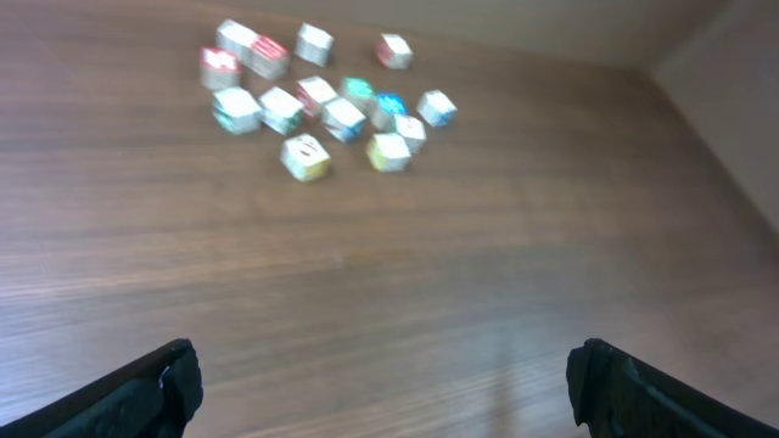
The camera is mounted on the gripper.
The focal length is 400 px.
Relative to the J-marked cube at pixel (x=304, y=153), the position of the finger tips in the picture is lower.
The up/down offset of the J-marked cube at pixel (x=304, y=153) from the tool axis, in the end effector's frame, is 4.1 cm down.
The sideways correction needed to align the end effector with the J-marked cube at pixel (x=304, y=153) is 8.4 cm left.
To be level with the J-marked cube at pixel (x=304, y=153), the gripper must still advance 30.7 cm.
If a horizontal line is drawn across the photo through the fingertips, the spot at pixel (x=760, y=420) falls below it.
